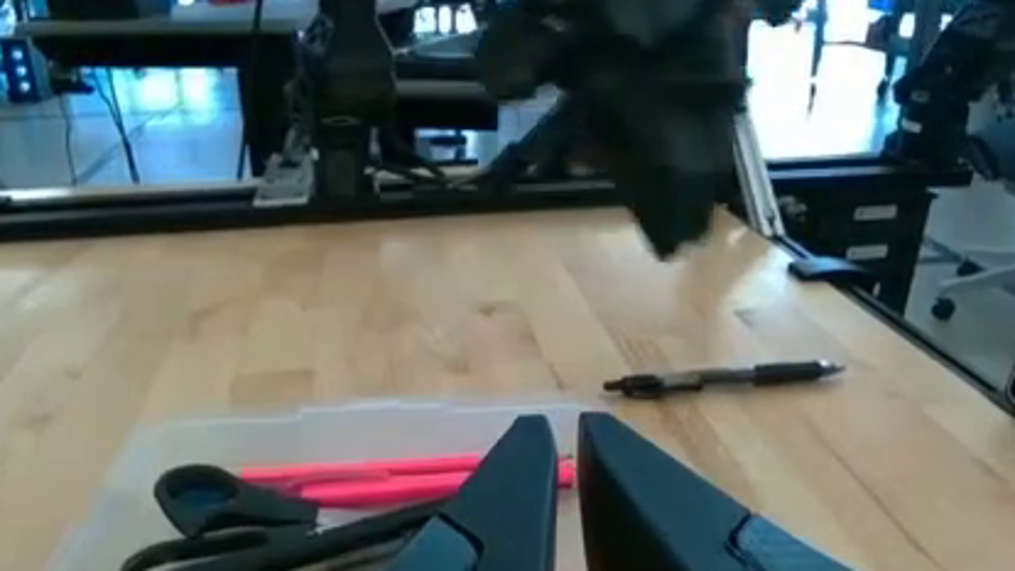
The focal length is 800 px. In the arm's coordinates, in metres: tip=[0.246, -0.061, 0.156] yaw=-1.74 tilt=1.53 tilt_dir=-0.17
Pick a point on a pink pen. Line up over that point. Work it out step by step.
Pink pen: at (393, 486)
Going straight down, the gripper lands: below the image
Offset right in the image ≈ -0.050 m
Offset up in the image ≈ 0.190 m
Image right, in the arm's axes = (cos(yaw), sin(yaw)) = (cos(-1.74), sin(-1.74)) = (-0.168, -0.986)
Image up, in the arm's axes = (-sin(yaw), cos(yaw)) = (0.986, -0.168)
Move = offset right · image right + offset up · image up = -0.050 · (-0.168, -0.986) + 0.190 · (0.986, -0.168) = (0.196, 0.017) m
Goal = tip + move = (0.246, -0.061) + (0.196, 0.017) = (0.442, -0.044) m
Distance to move = √(0.196² + 0.017²) = 0.197 m
Lined up already (within 0.02 m)? 0.197 ≥ 0.02, so no
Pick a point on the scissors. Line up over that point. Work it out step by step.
Scissors: at (236, 533)
Going straight down, the gripper lands: below the image
Offset right in the image ≈ -0.110 m
Offset up in the image ≈ 0.164 m
Image right, in the arm's axes = (cos(yaw), sin(yaw)) = (cos(-1.74), sin(-1.74)) = (-0.168, -0.986)
Image up, in the arm's axes = (-sin(yaw), cos(yaw)) = (0.986, -0.168)
Move = offset right · image right + offset up · image up = -0.110 · (-0.168, -0.986) + 0.164 · (0.986, -0.168) = (0.180, 0.081) m
Goal = tip + move = (0.246, -0.061) + (0.180, 0.081) = (0.426, 0.020) m
Distance to move = √(0.180² + 0.081²) = 0.197 m
Lined up already (within 0.02 m)? 0.197 ≥ 0.02, so no
